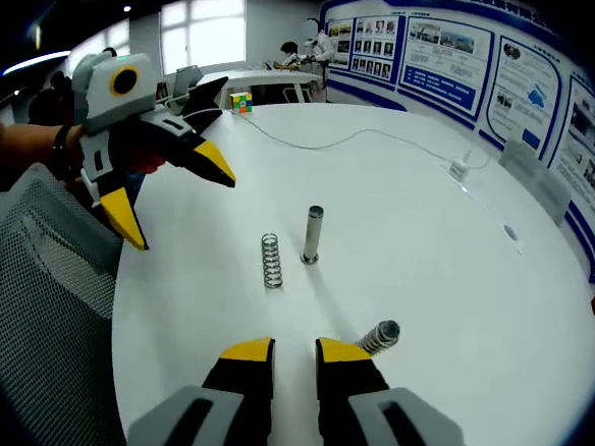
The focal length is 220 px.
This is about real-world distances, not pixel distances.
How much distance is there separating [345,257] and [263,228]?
0.292 feet

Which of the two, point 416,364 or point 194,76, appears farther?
point 194,76

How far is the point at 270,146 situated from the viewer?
1.226ft

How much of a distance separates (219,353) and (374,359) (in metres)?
0.116

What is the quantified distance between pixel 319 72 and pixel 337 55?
1.690 meters

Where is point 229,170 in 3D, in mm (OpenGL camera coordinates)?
(-55, 43, -165)

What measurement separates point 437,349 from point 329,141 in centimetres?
39.0

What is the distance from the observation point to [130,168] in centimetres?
17.0

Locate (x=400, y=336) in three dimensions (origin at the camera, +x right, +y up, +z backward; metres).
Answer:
(0.085, -0.091, -0.143)

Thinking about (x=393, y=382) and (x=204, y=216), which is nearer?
(x=393, y=382)

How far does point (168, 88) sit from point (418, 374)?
4784 millimetres

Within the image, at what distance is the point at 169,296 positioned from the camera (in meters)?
0.157

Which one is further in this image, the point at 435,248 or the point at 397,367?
the point at 435,248

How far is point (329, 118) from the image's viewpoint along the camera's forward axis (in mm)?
532

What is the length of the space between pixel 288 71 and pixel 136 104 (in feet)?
8.404

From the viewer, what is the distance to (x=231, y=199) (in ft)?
0.839

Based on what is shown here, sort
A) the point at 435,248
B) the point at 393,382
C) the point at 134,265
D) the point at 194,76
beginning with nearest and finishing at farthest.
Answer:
1. the point at 393,382
2. the point at 134,265
3. the point at 435,248
4. the point at 194,76

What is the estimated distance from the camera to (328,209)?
9.86 inches

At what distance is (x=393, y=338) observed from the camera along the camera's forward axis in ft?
0.299

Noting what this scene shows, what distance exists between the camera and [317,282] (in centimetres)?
17.9

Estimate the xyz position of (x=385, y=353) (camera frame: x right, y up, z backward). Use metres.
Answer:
(0.069, -0.100, -0.133)

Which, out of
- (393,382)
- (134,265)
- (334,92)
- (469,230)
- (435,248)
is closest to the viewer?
(393,382)

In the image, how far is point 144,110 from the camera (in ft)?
0.480
